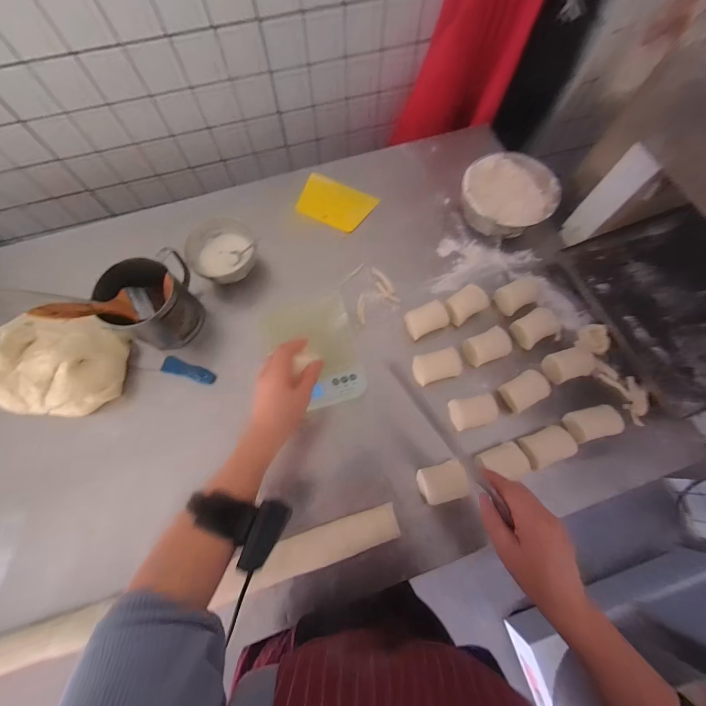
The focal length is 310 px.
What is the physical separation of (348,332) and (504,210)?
0.41m

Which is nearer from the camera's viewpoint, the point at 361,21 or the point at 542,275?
the point at 542,275

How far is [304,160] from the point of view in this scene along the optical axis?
1.00 meters

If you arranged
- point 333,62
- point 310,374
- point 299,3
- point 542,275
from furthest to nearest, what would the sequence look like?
1. point 333,62
2. point 299,3
3. point 542,275
4. point 310,374

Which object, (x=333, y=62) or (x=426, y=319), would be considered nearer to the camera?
(x=426, y=319)

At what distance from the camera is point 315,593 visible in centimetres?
44.5

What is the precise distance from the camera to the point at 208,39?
2.332 feet

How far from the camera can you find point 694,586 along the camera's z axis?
1.19 metres

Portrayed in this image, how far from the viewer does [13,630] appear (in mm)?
432

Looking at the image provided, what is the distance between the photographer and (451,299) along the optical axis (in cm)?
55.7

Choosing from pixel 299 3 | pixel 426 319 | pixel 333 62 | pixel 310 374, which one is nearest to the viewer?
pixel 310 374

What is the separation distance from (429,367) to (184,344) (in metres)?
0.45

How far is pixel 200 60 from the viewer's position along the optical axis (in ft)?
2.44

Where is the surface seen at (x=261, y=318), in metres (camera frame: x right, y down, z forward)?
(-0.177, -0.067, 0.596)

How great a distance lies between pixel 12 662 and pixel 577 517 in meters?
1.87

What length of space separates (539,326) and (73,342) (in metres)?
0.77

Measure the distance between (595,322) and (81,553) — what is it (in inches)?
36.47

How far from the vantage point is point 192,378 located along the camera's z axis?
0.53 meters

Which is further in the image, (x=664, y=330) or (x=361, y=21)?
(x=361, y=21)

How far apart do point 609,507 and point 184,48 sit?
2200mm

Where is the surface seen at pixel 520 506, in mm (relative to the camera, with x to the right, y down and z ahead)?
(178, 163, 329)

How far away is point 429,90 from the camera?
86.3 cm

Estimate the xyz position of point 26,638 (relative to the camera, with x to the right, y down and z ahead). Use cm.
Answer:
(-43.7, 38.3, 41.6)
